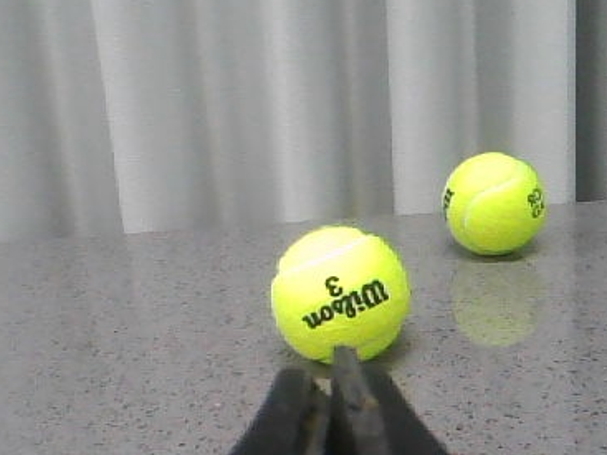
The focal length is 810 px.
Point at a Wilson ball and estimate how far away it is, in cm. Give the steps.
Position in the image: (339, 293)
Endpoints: (270, 294), (411, 294)
Size in the image = 411 - 270 = 141 px
Actual size: about 6.8 cm
Distance from the camera = focal length * actual size / size in the image = 810 * 6.8 / 141 = 39.1 cm
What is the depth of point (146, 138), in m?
0.676
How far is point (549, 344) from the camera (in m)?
0.406
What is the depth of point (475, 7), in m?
0.656
